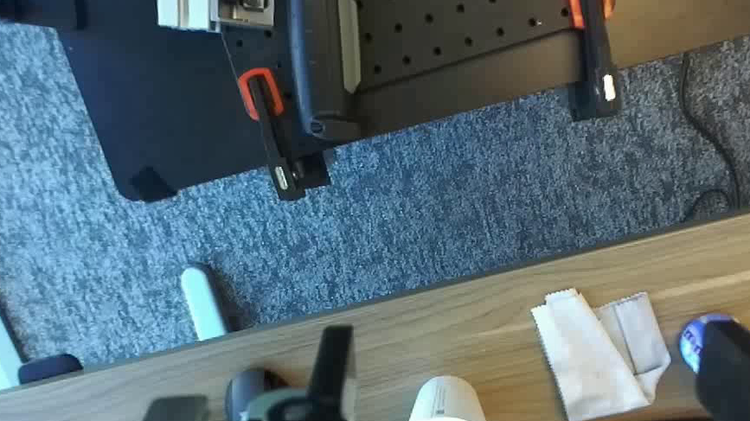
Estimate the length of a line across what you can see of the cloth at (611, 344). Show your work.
True size ≈ 10.2 cm
Edge pixels: (550, 365), (659, 329)
Size in the image = √((659 − 550)² + (365 − 329)²) = 115 px
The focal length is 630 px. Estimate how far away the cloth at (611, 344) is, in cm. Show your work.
Depth = focal length × true size ÷ size in the image = 630 × 10.2 ÷ 115 = 55.9 cm
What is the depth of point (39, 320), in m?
1.41
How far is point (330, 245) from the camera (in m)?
1.31
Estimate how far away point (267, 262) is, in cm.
133.3
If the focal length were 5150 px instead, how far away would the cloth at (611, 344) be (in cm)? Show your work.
Depth = focal length × true size ÷ size in the image = 5150 × 10.2 ÷ 115 = 456.8 cm
